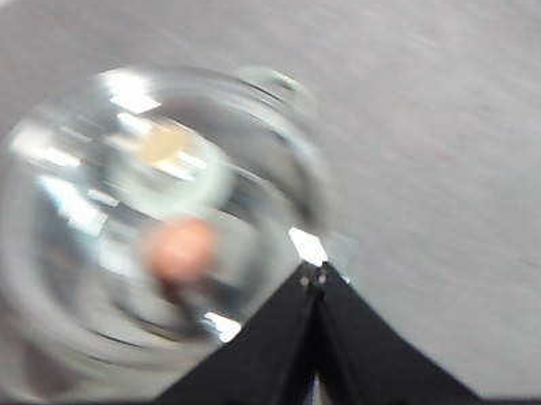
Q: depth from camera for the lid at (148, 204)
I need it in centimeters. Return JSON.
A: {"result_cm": 40.2}
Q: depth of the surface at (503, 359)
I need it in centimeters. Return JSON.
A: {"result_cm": 51.8}
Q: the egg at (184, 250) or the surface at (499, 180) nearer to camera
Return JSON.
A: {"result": "egg at (184, 250)"}
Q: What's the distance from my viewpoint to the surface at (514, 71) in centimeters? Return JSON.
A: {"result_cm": 70.0}
